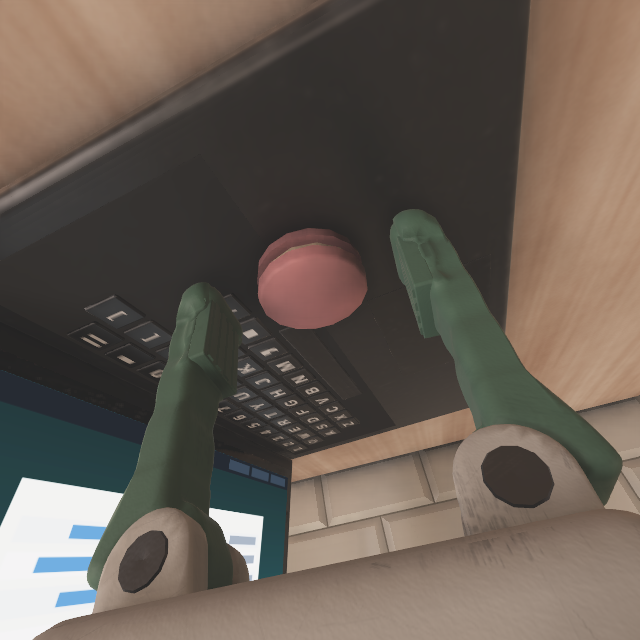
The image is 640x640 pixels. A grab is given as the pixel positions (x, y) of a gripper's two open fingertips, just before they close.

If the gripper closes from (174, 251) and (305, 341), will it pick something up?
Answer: No

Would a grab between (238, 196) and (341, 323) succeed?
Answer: Yes

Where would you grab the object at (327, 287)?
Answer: [[231, 286], [385, 255]]

